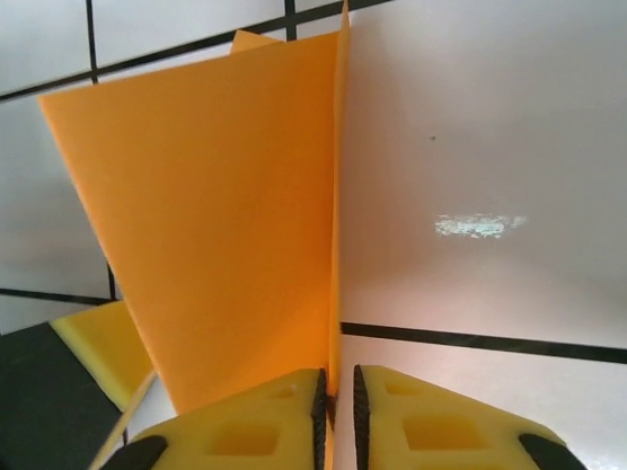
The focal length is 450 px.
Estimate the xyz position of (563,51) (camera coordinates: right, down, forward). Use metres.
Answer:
(0.062, -0.046, 0.106)

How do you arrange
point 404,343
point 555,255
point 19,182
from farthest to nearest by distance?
point 19,182 > point 404,343 > point 555,255

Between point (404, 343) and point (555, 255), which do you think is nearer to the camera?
point (555, 255)

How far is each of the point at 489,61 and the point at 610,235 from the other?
0.176 ft

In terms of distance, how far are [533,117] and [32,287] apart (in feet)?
0.789

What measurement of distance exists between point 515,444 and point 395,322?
0.076 m

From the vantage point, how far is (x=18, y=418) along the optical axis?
130mm

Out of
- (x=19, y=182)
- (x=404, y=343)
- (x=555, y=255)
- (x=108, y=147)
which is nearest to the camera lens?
(x=108, y=147)

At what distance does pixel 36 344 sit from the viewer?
135mm

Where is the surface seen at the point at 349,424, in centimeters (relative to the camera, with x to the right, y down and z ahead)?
(1.2, 6.3, 14.8)

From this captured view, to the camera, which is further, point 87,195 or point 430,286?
point 430,286

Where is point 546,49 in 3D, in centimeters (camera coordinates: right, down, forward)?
(5.9, -4.7, 10.8)

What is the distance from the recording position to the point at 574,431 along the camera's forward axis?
11.4cm

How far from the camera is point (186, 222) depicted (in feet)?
0.307

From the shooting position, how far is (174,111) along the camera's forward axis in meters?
0.089

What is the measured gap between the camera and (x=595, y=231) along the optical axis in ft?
0.351

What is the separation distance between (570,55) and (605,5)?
1.3cm

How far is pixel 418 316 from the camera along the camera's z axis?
13.2 cm

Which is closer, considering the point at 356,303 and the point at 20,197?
the point at 356,303

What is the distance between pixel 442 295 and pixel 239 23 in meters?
0.113

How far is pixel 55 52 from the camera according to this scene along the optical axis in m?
0.204

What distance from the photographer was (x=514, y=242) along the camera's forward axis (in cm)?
11.7

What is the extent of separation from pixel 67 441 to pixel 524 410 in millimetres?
130
